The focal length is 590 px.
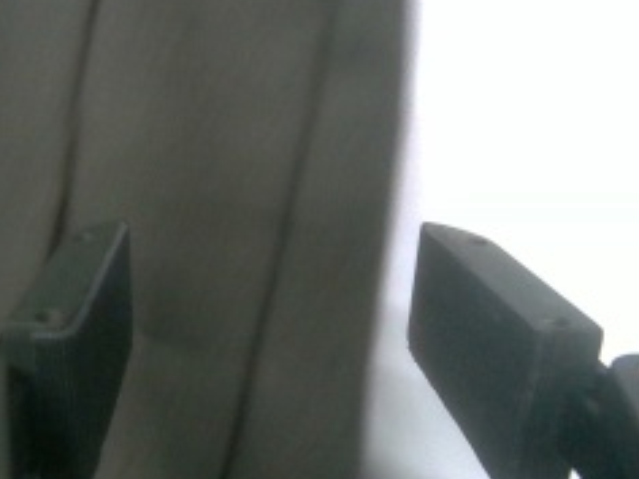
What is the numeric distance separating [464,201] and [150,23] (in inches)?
3.80

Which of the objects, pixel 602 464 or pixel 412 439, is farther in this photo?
pixel 412 439

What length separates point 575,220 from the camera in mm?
162

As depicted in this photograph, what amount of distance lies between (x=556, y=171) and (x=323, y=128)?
62 millimetres

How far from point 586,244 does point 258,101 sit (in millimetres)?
90

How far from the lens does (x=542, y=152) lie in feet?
0.537

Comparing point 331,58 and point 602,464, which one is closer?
point 602,464

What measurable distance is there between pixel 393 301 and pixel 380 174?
33 mm

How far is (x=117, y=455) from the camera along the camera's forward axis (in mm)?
140

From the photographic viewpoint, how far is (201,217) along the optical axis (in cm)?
15.1

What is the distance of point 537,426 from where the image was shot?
80mm

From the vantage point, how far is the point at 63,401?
68 millimetres

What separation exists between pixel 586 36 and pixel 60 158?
0.145 meters

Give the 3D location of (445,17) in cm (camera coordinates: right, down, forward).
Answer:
(3.4, -6.1, 16.8)

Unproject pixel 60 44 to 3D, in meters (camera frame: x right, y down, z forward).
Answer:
(-0.072, -0.055, 0.154)

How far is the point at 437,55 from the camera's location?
0.167m

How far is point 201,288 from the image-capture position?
5.89 inches

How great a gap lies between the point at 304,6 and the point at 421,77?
0.037 m

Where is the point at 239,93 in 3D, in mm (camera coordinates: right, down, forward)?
(-21, -38, 152)

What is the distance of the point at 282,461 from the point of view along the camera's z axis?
138 mm

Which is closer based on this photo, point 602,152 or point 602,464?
point 602,464
